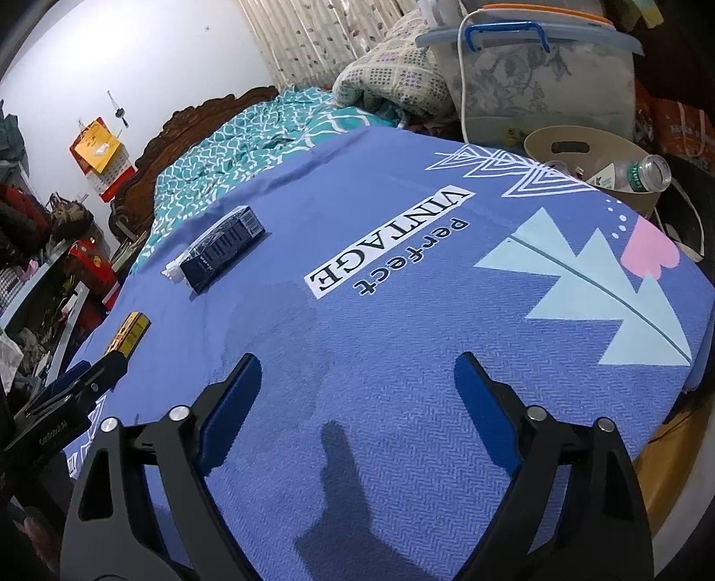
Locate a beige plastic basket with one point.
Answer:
[581, 145]

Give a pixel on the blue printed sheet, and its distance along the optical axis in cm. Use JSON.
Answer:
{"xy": [402, 313], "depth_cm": 17.1}

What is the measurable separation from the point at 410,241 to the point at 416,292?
0.190ft

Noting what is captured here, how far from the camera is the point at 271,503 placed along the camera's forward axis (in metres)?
0.111

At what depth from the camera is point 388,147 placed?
1.357 feet

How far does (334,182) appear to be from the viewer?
15.04 inches

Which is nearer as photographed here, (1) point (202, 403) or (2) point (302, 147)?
(1) point (202, 403)

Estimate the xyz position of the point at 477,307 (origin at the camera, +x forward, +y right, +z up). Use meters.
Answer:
(0.152, 0.071, -0.012)

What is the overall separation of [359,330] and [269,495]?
0.387 feet

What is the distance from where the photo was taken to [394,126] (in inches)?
24.89

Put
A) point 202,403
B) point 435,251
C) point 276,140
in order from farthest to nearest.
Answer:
point 276,140
point 435,251
point 202,403

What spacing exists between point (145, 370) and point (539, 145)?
24.04 inches

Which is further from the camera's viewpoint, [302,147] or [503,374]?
[302,147]

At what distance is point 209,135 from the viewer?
5.583 feet

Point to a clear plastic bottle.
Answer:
[644,174]

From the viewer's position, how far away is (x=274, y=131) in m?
1.047

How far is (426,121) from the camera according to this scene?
0.611 metres

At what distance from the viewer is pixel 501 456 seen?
0.062 m

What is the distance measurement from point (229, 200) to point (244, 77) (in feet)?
6.957

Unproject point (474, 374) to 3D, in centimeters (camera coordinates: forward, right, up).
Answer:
(9.2, 4.4, -3.2)
